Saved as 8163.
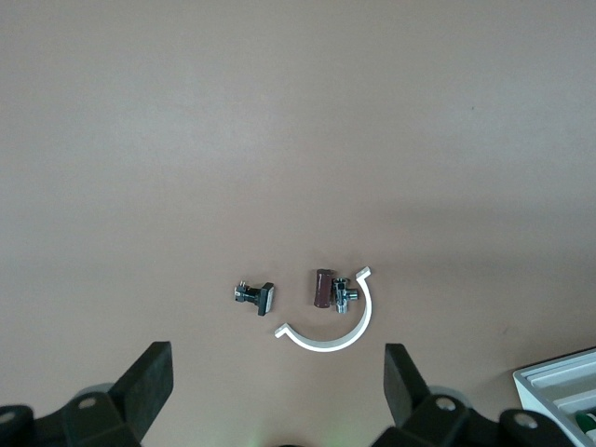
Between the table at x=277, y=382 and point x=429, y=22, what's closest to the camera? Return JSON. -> {"result": "point x=429, y=22"}
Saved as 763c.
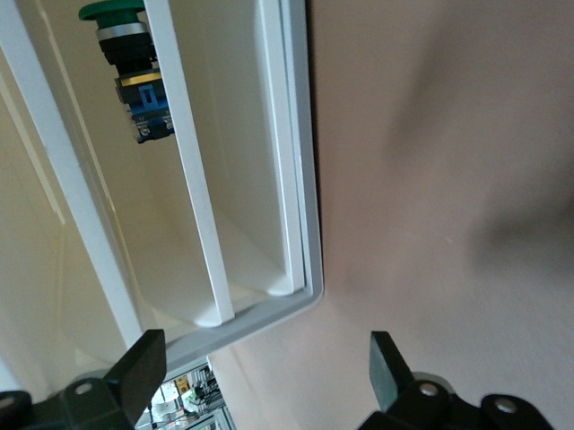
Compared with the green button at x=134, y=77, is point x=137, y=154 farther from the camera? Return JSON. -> {"result": true}
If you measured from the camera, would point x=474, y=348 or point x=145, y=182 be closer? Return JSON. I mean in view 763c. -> {"result": "point x=474, y=348"}
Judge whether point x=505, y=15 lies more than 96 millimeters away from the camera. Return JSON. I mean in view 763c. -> {"result": true}
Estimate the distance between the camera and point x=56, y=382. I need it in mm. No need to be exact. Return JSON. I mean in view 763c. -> {"result_mm": 243}
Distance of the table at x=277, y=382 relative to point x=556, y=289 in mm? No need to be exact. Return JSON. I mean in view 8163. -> {"result_mm": 516}
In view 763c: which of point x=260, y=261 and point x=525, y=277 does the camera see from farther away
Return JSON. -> {"result": "point x=260, y=261"}
